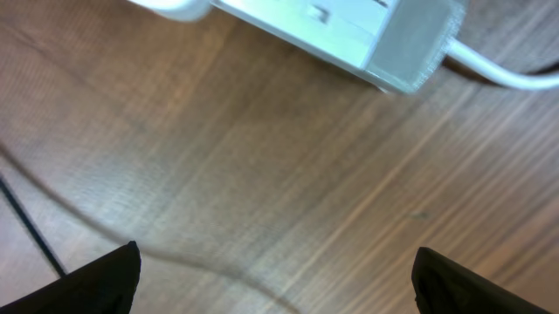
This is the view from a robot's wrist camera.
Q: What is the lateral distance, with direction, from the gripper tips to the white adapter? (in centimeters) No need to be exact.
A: 5 cm right
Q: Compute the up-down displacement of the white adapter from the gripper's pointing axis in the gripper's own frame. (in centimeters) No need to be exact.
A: 7 cm up
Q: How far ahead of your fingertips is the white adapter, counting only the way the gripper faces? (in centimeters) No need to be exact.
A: roughly 6 cm
